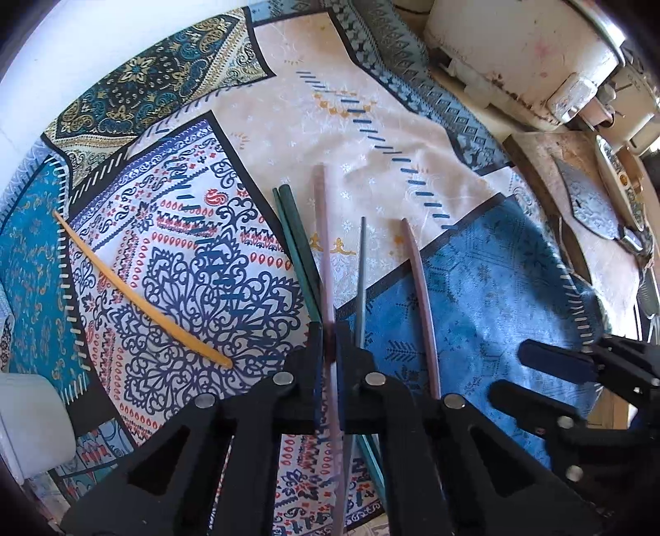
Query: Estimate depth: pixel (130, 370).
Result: 116mm
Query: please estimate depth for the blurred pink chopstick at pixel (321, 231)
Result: 151mm
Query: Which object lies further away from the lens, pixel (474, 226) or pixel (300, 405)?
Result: pixel (474, 226)
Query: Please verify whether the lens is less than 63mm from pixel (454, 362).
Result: nope
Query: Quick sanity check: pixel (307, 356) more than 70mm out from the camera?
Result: yep
